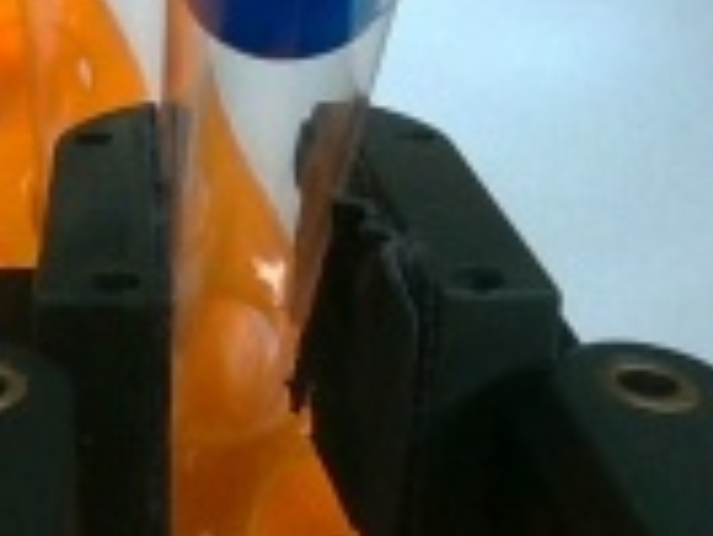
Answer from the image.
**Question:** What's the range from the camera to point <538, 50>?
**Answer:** 222 mm

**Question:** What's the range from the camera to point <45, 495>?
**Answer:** 61 mm

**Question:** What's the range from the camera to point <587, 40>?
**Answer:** 225 mm

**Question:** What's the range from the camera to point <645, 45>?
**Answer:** 227 mm

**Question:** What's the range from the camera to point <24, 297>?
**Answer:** 86 mm

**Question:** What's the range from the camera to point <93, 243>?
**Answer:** 79 mm

